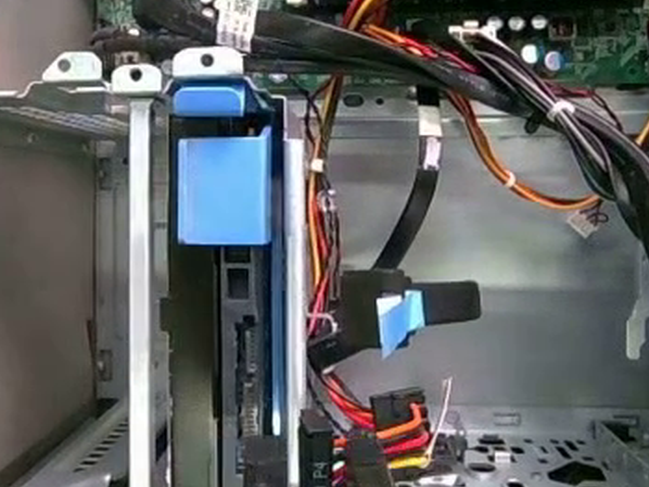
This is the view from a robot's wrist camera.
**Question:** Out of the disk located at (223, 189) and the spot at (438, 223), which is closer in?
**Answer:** disk located at (223, 189)

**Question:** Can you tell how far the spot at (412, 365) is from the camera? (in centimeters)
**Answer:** 34

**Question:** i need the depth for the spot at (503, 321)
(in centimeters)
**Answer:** 34

